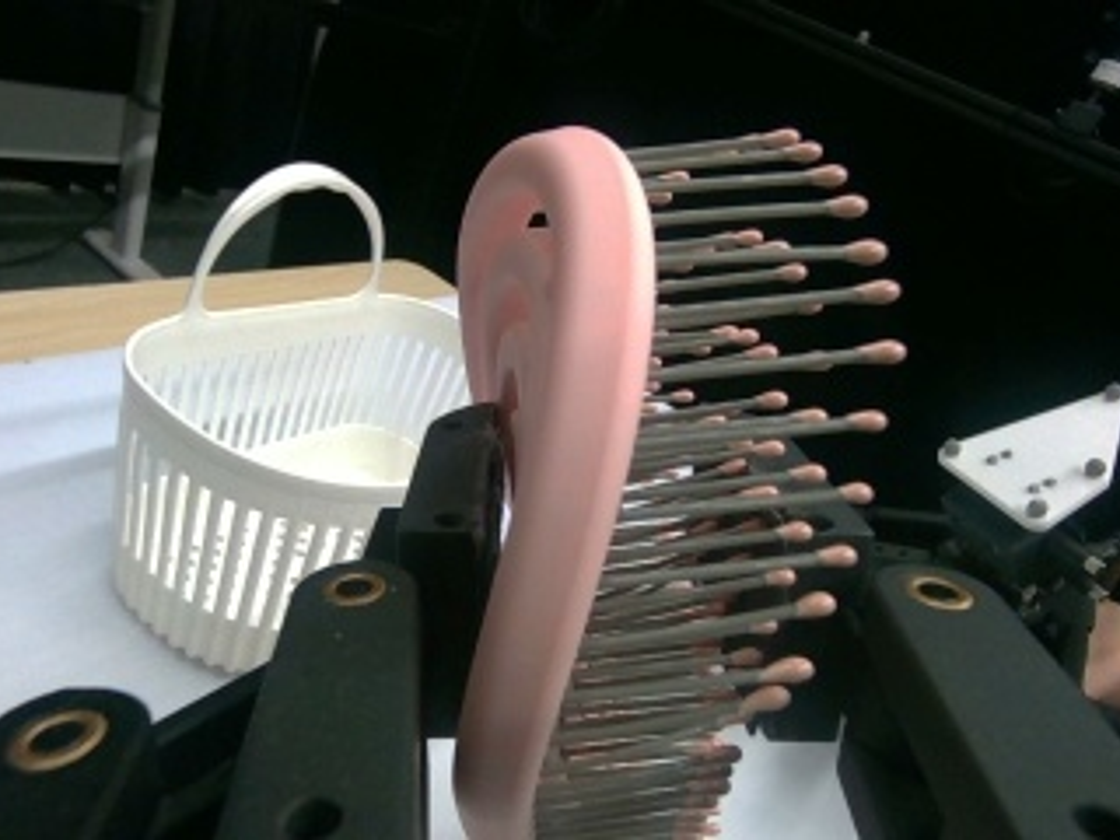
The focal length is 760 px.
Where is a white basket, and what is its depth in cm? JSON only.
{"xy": [281, 404], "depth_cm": 32.8}
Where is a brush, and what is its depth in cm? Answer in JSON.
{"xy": [617, 281], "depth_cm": 6.4}
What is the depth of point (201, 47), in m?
2.004
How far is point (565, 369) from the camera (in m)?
0.063
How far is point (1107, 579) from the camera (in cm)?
29.4
